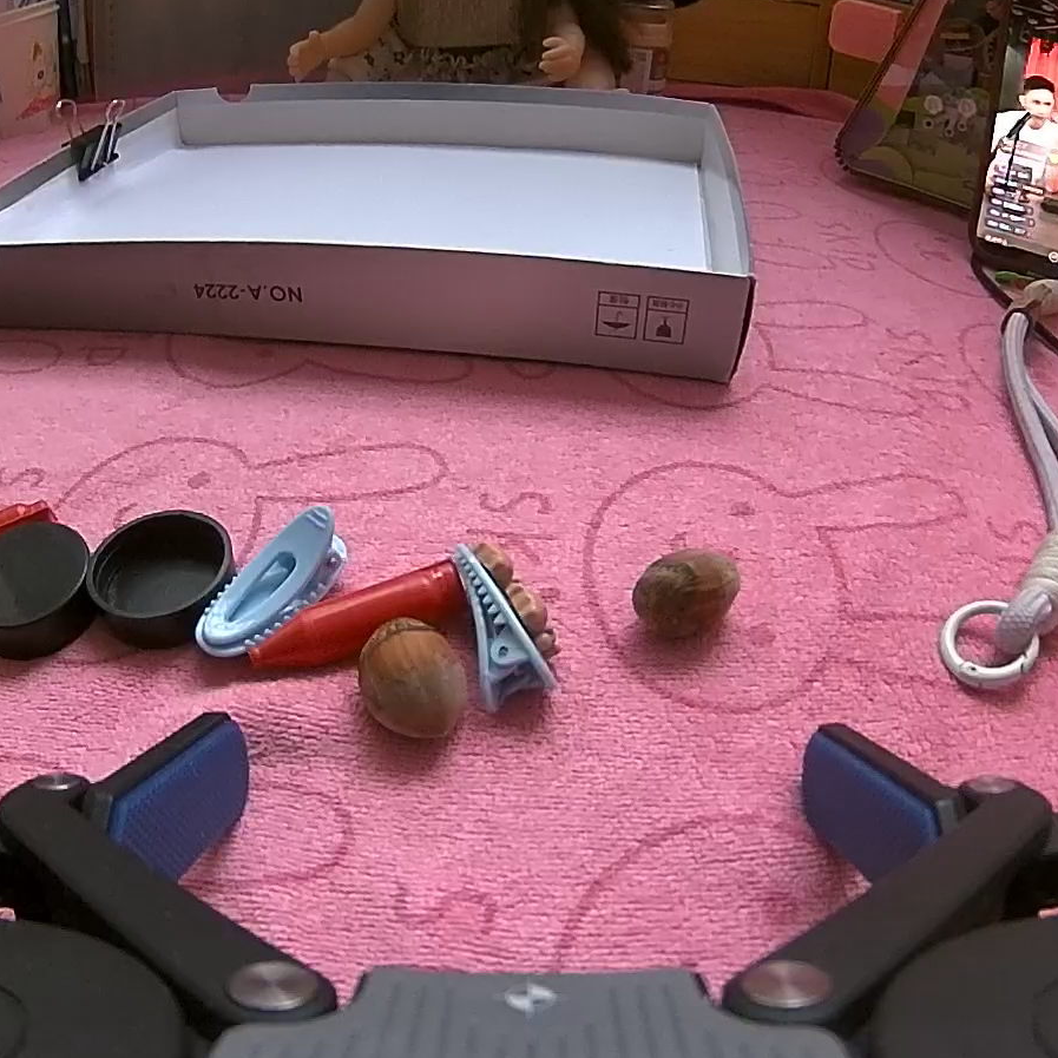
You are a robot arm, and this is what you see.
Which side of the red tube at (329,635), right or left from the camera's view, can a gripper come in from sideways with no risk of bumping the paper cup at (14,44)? Right.
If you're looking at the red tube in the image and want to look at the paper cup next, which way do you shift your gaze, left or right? Left.
